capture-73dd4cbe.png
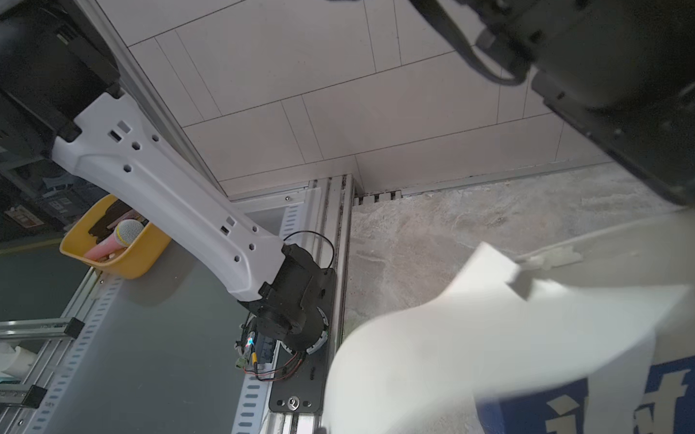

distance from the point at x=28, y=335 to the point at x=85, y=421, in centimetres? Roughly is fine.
That's roughly 28 centimetres.
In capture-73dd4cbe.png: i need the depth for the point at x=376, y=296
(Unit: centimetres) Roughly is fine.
The camera is 46 centimetres from the point at x=376, y=296.
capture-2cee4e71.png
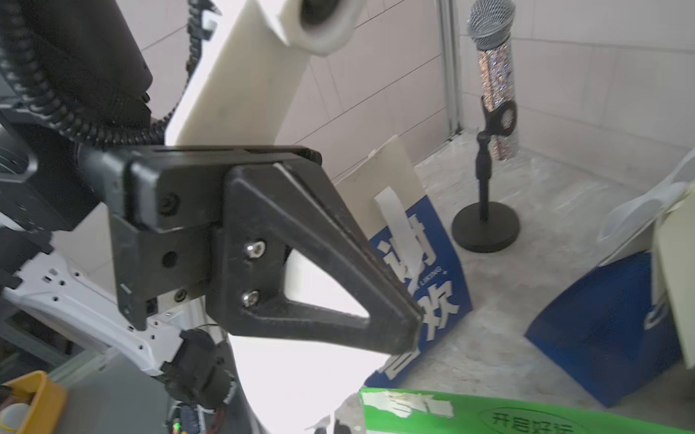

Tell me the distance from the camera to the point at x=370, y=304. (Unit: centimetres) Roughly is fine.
It's about 11 centimetres away.
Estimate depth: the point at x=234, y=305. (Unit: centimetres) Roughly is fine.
The depth is 13 centimetres.
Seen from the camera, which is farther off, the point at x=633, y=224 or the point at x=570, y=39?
The point at x=570, y=39 is farther.
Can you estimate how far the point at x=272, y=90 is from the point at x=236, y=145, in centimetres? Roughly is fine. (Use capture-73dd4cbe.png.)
Somewhere around 14 centimetres.
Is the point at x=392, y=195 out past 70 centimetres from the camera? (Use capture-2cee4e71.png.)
No.
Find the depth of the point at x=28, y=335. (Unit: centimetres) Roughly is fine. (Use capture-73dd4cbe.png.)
Roughly 59 centimetres from the viewpoint.
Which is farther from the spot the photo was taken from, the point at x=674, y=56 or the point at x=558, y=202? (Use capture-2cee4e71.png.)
The point at x=558, y=202.
